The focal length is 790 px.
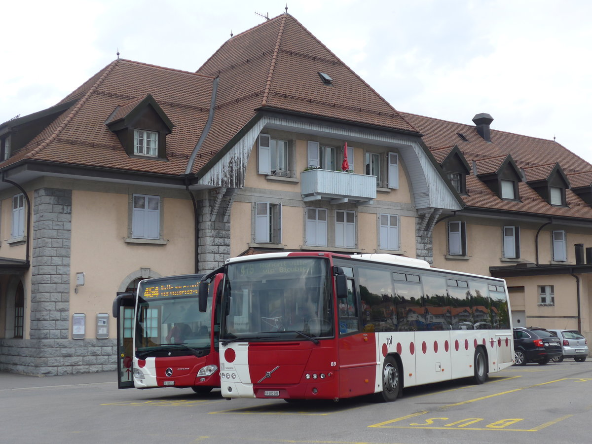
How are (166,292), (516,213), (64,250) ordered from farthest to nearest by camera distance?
1. (516,213)
2. (64,250)
3. (166,292)

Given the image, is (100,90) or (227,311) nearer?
(227,311)

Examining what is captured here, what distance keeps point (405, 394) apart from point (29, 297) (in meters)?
14.5

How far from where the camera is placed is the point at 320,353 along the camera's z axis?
43.3 feet

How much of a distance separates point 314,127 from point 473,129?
19.1 meters

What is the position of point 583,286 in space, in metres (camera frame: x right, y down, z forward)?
(13.56, 3.06, 37.19)

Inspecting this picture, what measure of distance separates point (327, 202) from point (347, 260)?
17.7m

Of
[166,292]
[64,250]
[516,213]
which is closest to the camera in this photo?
[166,292]

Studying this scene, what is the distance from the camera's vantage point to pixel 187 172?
27938 mm

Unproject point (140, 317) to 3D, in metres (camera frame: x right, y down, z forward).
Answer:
(-3.33, 2.05, 16.91)

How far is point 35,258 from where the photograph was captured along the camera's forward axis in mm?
25891

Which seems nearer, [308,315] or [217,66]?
[308,315]

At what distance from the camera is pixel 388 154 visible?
3381 centimetres

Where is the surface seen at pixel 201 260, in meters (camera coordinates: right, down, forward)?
(-3.47, 1.42, 28.86)

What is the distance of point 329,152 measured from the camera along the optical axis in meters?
32.4

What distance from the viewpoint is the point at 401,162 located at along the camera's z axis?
3453 cm

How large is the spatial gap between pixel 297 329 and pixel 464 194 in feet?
86.5

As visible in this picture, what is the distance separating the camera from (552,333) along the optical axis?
30266mm

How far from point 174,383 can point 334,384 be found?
4271 millimetres

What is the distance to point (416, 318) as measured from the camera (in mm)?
16531

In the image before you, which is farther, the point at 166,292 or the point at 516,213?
the point at 516,213

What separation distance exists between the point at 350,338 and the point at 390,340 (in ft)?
5.73

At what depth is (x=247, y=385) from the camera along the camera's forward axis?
45.1 ft
